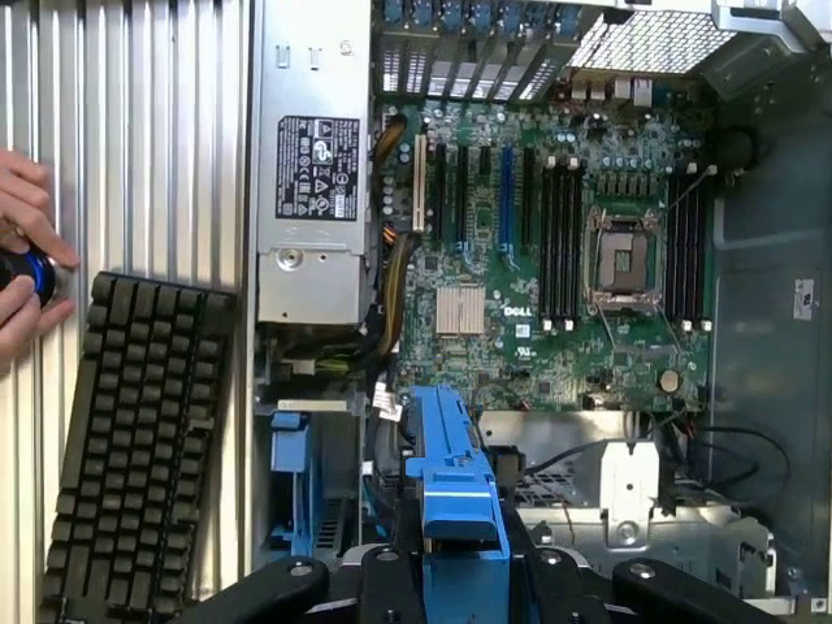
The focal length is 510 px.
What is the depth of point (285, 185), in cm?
31.9
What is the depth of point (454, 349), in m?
0.479
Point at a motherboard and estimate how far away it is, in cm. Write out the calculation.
Pixel: (560, 247)
Edges: (548, 104), (548, 410)
Size in pixels = 410 - 104 = 306 px
Physical size ≈ 28.9 cm
Depth = focal length · physical size / size in pixels = 510 · 28.9 / 306 = 48.2 cm
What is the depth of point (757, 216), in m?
0.442
